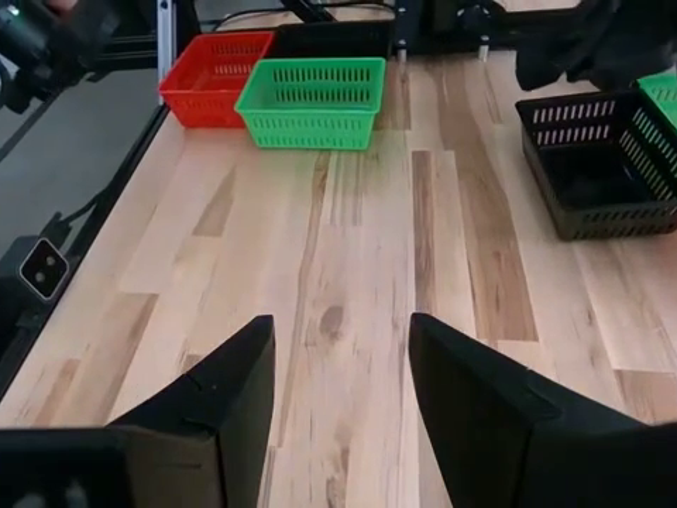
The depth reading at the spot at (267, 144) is fifty-one centimetres.
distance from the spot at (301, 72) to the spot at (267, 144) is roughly ten centimetres
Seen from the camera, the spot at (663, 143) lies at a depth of forty-one centimetres.
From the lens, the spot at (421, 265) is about forty centimetres away.
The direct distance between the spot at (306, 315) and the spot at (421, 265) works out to eleven centimetres.
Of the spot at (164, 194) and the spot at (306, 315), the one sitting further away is the spot at (164, 194).
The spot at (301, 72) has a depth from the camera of fifty-four centimetres.
